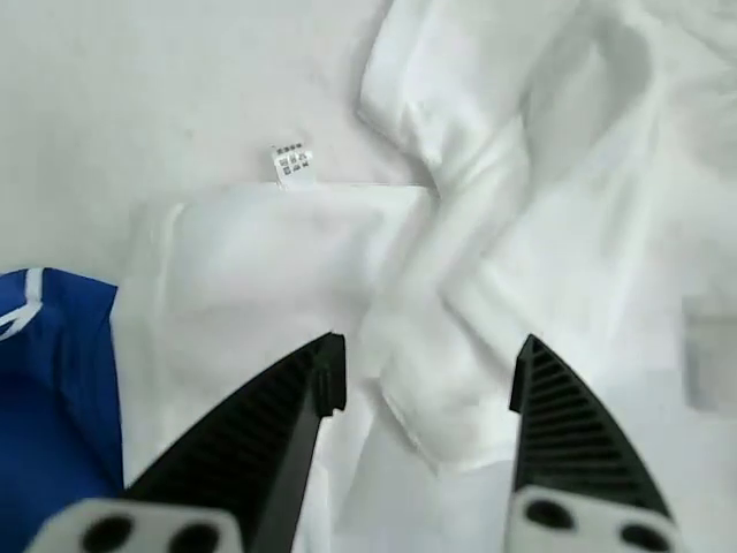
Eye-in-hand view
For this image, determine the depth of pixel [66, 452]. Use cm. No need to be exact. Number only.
18

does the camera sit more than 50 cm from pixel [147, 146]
no

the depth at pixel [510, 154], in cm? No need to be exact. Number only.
18

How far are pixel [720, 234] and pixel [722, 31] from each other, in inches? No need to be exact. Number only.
3

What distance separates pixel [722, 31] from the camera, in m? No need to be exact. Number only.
0.17

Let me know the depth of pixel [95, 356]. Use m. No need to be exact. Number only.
0.19

